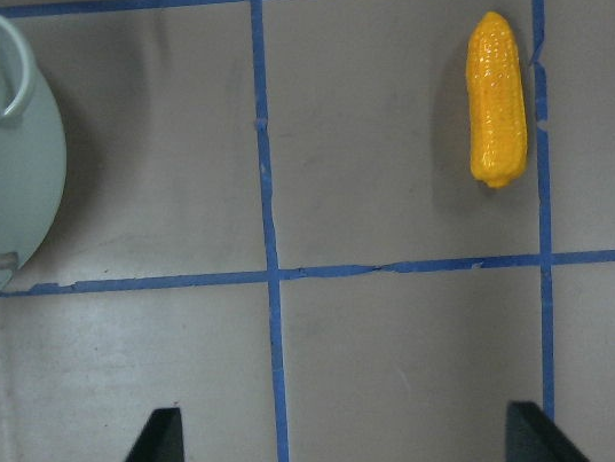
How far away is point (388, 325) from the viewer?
1.529ft

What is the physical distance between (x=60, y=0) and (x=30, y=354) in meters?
0.309

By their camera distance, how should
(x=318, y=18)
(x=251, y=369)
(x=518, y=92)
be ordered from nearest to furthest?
1. (x=518, y=92)
2. (x=318, y=18)
3. (x=251, y=369)

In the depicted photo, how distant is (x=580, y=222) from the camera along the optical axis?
45.6cm

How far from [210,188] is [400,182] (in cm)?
16.4

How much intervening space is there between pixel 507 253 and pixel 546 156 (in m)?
0.089

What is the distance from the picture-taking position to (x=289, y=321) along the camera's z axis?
0.467m

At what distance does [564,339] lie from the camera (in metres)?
0.466

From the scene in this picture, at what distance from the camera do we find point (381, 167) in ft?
1.488

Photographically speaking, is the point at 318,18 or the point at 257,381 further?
the point at 257,381

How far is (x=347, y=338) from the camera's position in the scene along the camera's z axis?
46.8 centimetres

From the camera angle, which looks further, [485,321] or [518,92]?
[485,321]

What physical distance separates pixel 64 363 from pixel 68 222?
126 mm

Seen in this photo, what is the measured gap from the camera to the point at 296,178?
455 millimetres

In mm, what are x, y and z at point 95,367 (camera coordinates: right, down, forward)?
(-189, 121, 473)

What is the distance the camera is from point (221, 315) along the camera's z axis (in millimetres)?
467

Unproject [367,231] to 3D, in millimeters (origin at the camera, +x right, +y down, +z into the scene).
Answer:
(52, 0, 459)

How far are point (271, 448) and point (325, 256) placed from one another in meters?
0.180

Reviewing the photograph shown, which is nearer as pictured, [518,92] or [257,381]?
[518,92]

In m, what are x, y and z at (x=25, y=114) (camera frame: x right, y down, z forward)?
(-0.193, -0.080, 0.360)

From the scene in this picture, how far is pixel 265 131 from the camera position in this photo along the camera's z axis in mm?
452

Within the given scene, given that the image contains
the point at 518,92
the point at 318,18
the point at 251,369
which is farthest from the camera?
the point at 251,369

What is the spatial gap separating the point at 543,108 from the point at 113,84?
0.366 m
